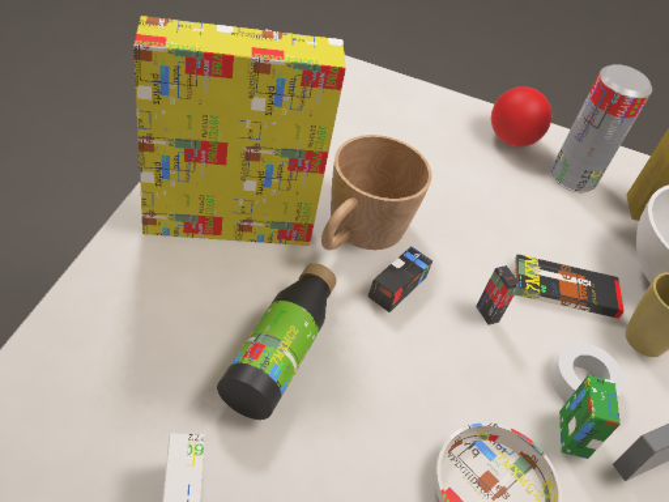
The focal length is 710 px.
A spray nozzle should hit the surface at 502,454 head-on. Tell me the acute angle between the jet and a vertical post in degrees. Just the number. 0
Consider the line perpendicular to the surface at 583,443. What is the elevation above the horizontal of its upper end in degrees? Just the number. 0
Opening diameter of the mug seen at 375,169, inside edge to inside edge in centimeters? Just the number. 8.4
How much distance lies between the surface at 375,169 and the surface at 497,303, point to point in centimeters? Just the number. 18.1
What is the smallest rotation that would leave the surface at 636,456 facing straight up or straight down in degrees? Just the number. 90
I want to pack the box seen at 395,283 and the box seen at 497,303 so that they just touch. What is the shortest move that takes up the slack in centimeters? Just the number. 5.2
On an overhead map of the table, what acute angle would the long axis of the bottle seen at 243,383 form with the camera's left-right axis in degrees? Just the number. 67
